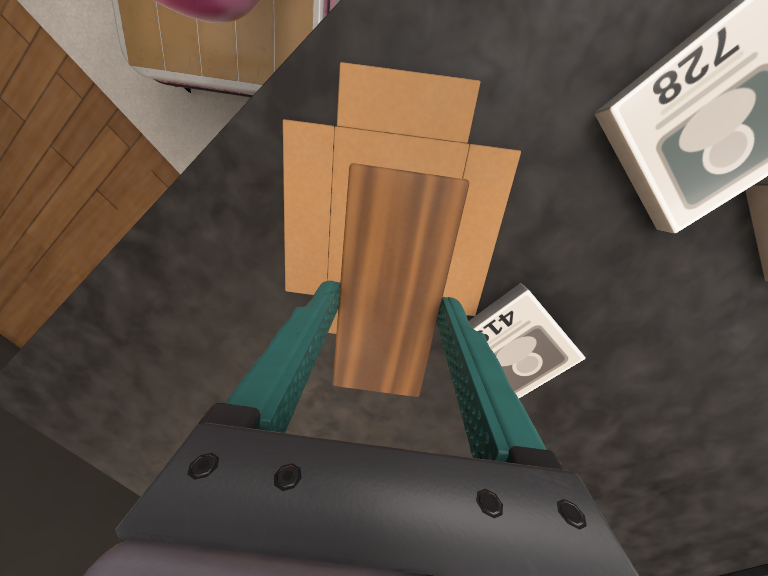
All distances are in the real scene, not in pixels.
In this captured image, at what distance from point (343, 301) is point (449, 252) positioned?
0.218ft

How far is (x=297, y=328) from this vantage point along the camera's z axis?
112mm

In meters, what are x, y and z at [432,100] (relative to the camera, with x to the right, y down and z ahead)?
(0.044, -0.170, 0.252)

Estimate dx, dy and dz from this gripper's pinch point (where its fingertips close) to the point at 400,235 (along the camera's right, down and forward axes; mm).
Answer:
(5, -36, -21)

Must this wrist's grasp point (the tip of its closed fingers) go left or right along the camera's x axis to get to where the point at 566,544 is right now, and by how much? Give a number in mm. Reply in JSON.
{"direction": "right", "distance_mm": 27}

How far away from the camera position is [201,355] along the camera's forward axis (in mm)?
378

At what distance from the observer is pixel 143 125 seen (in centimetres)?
91.6

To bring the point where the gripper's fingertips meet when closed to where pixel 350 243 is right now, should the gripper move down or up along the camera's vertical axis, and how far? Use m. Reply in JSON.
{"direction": "up", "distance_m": 0.032}

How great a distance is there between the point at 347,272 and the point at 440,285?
5.3 centimetres

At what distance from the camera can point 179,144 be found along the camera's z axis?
0.933 meters

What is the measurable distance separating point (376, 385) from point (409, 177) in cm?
13.1

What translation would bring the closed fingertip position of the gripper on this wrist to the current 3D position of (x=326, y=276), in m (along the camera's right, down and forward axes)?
(-0.070, -0.022, 0.154)

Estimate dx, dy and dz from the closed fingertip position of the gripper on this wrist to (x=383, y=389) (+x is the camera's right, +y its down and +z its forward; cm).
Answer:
(-0.4, 6.0, 1.9)

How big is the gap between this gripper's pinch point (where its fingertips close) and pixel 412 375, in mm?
53

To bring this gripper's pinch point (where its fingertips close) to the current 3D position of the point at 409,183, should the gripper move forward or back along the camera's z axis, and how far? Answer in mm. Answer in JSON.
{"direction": "back", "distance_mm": 31}

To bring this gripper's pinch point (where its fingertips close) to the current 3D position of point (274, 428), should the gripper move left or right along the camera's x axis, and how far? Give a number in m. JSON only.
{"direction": "left", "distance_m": 0.033}

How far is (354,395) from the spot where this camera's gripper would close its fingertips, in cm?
26.9

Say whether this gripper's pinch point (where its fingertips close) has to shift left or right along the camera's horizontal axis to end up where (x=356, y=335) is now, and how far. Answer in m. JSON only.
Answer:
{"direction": "left", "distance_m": 0.020}

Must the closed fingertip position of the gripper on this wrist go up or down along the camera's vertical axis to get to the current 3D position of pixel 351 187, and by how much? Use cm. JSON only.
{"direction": "up", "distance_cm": 5.8}

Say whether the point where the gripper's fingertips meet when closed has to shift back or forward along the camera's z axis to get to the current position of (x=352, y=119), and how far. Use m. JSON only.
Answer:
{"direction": "forward", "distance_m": 0.093}
